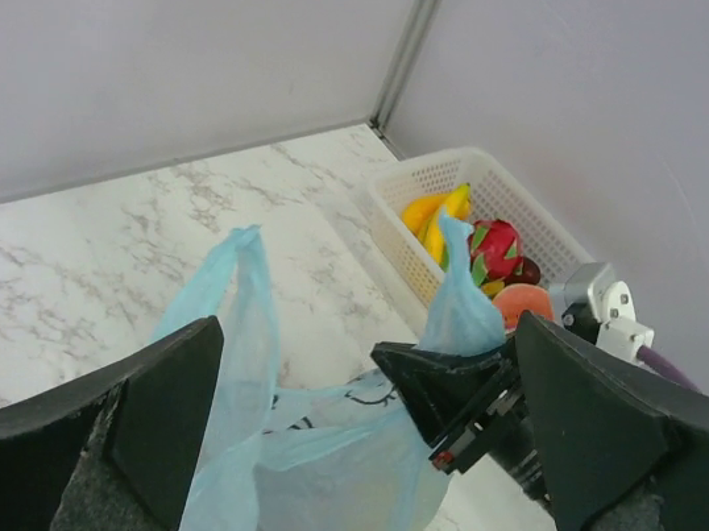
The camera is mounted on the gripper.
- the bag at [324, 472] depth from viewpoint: 382 mm.
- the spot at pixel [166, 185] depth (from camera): 739 mm.
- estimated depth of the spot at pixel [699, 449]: 65 mm.
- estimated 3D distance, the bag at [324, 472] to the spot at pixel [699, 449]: 349 mm.
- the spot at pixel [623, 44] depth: 626 mm.
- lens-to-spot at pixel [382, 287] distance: 737 mm.
